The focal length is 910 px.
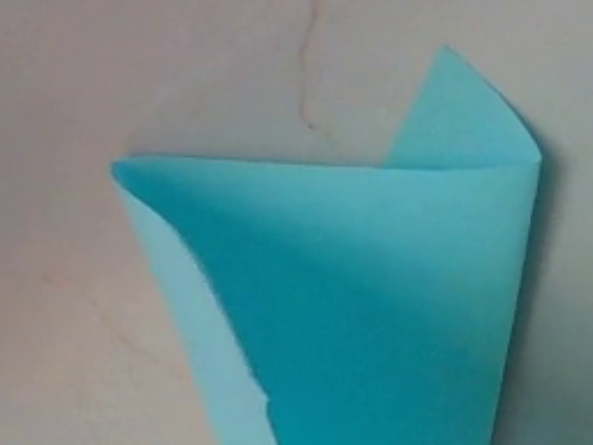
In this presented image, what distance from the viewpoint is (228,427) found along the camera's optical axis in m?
0.165

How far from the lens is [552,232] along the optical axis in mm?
96

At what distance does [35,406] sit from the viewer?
9.38 inches

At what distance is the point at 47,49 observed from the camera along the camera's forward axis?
0.510 feet

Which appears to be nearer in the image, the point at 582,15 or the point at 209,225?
the point at 582,15

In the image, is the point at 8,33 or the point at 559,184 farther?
the point at 8,33

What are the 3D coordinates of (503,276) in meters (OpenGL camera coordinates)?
(0.023, -0.006, -0.100)

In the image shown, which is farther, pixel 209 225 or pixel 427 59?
pixel 209 225

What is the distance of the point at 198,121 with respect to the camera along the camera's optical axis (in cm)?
13.3

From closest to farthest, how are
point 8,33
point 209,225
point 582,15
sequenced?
point 582,15 → point 209,225 → point 8,33

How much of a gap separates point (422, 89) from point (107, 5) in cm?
5.8

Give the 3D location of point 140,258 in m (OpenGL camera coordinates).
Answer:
(-0.028, -0.007, -0.163)

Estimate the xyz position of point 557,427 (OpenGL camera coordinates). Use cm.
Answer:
(3.1, -2.5, -10.7)

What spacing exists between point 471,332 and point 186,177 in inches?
2.06

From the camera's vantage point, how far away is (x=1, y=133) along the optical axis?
7.15 inches

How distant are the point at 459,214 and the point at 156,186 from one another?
6.0 centimetres

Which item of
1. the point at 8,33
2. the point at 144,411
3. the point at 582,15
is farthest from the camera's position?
the point at 144,411

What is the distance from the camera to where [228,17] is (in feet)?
0.391

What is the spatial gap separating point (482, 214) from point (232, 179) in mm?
43

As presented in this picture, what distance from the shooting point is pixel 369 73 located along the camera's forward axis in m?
0.106

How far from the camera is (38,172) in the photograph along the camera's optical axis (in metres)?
0.177

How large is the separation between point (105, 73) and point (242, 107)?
0.104 ft

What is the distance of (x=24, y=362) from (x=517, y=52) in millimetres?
174
